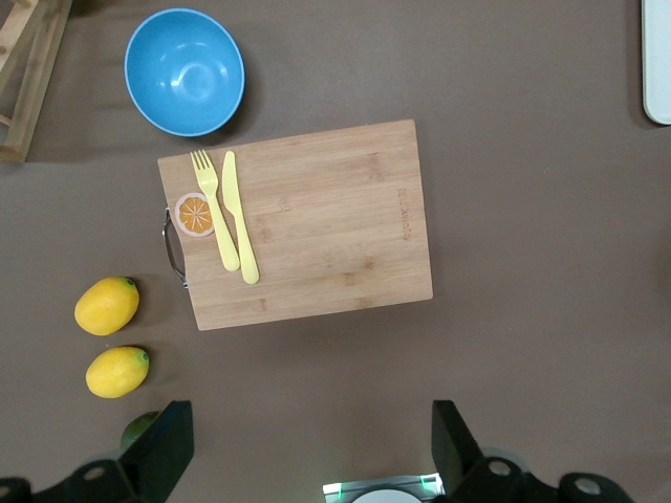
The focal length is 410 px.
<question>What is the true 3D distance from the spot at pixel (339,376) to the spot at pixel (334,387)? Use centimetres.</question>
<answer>My estimate is 2 centimetres.</answer>
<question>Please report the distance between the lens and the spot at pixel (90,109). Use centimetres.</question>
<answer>51 centimetres.</answer>
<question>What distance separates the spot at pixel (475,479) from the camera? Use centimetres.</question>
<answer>10 centimetres from the camera.</answer>
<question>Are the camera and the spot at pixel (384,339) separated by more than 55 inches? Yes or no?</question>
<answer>No.</answer>
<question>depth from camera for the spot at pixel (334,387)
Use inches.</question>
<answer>23 inches from the camera.</answer>
